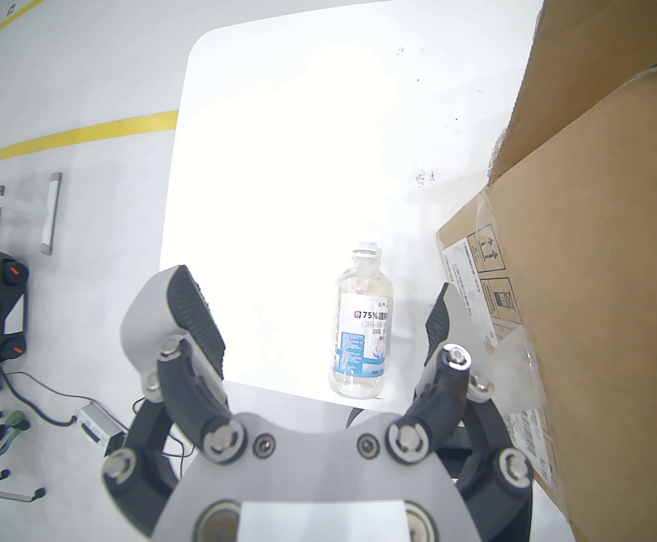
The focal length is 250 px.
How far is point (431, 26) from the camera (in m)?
0.325
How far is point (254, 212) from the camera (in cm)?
37.3
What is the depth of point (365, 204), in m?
0.337
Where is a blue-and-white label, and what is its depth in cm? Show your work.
Position in the image: (363, 315)
Endpoints: (358, 376), (365, 295)
Span in the image = sqrt((365 - 358)^2 + (376 - 295)^2) = 81 px
Physical span ≈ 8.8 cm
Distance = focal length * physical span / span in the image = 250 * 8.8 / 81 = 27.2 cm
